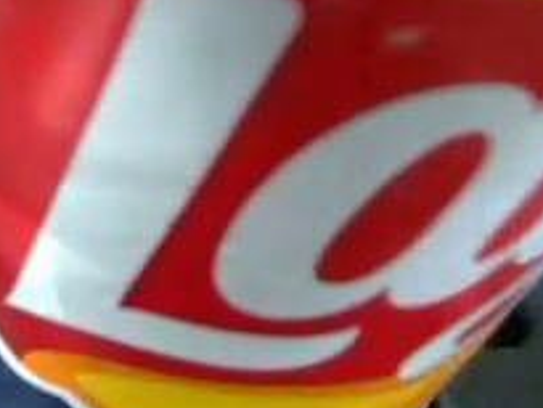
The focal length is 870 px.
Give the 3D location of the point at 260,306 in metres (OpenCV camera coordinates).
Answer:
(-0.001, 0.006, 0.055)

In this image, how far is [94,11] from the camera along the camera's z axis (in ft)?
0.13

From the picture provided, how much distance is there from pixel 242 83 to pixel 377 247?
0.01 metres

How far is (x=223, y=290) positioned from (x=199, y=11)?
0.77 inches

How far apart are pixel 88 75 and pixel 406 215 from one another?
0.02 meters

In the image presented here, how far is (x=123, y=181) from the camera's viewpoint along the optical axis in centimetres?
4.6

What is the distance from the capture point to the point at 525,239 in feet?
0.19

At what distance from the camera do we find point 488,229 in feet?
0.18

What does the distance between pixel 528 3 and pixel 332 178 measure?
0.01 m

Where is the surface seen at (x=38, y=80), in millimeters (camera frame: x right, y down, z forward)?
(-12, -6, 43)

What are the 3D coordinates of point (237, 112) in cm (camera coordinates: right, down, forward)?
(-0.2, -0.4, 4.4)

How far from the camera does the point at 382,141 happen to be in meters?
0.05

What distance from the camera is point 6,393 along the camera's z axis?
0.203ft

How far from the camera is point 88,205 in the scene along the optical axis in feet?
0.16

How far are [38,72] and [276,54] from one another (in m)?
0.01

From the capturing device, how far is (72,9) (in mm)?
40

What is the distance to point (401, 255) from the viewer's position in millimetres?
54
